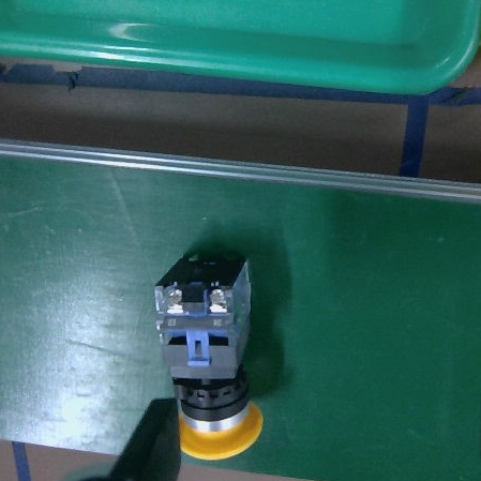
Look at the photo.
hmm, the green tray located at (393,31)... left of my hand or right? Right
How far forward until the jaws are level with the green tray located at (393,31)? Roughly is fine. About 9 centimeters
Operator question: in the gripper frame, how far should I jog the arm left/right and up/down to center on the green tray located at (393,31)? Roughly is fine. Right 4 centimeters, up 14 centimeters
